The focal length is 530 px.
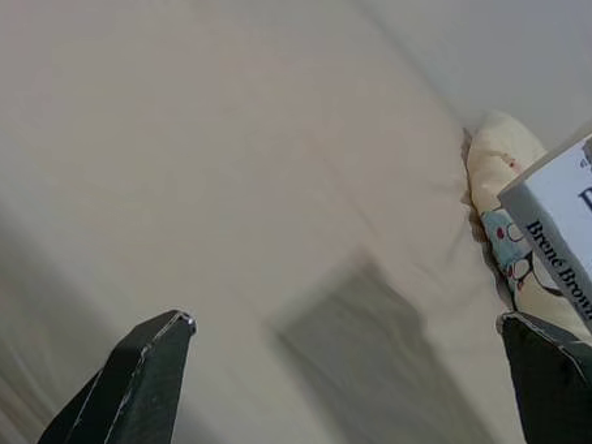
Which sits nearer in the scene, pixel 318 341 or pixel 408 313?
pixel 318 341

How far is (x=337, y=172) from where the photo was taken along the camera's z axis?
464 mm

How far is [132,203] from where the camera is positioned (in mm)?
268

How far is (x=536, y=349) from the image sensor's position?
95mm

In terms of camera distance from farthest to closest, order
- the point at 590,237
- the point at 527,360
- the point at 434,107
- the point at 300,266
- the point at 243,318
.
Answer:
1. the point at 434,107
2. the point at 300,266
3. the point at 243,318
4. the point at 590,237
5. the point at 527,360

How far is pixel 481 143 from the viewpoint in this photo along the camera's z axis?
2.766 feet

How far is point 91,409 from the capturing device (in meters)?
0.076

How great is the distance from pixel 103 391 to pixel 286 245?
25.1cm

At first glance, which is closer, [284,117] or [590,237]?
[590,237]

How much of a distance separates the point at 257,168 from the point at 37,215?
16.5 cm

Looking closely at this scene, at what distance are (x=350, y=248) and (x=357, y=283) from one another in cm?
3.5

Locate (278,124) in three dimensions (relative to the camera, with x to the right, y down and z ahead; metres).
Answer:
(-0.015, -0.082, 0.448)

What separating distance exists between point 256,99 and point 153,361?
383mm

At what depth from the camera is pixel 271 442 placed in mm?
230

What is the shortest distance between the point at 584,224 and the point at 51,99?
0.851 ft

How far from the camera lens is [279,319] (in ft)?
0.917

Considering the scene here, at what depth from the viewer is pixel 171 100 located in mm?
357

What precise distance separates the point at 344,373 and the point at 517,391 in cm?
19.0

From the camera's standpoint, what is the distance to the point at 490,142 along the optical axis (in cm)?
83.4

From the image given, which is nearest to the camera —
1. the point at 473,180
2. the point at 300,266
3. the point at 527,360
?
the point at 527,360

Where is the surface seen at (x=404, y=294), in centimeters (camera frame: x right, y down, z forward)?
(8.1, 5.4, 39.1)

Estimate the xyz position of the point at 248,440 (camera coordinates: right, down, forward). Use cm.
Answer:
(-2.1, 9.5, 22.6)

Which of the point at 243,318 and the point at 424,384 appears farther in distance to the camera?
the point at 424,384
